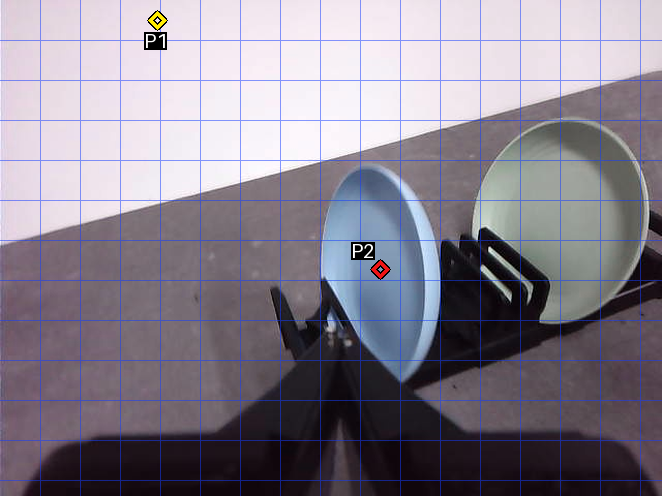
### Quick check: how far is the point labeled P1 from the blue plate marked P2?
Around 50.4 cm.

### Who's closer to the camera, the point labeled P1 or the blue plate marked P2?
The blue plate marked P2.

